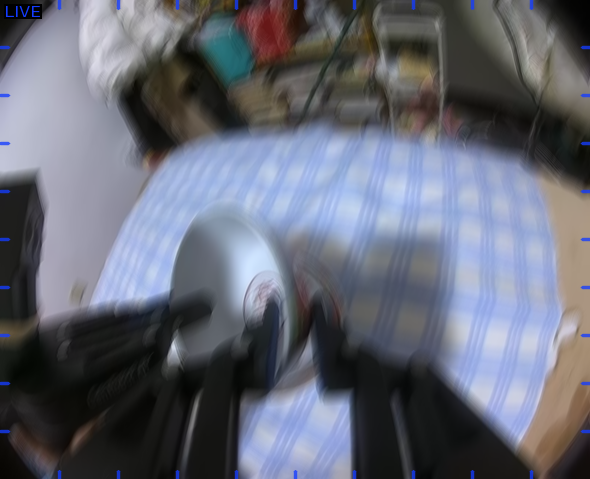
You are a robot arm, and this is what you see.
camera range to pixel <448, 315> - 17.3 centimetres
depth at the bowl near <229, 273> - 16.3 centimetres
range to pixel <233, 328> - 15.8 centimetres
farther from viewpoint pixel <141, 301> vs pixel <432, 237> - pixel <141, 301>
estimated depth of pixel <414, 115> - 70.6 centimetres
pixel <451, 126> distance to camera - 73.0 centimetres
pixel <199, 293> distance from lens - 15.9 centimetres
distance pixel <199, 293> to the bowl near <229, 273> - 2.8 centimetres
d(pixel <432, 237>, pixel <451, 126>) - 91.5 centimetres
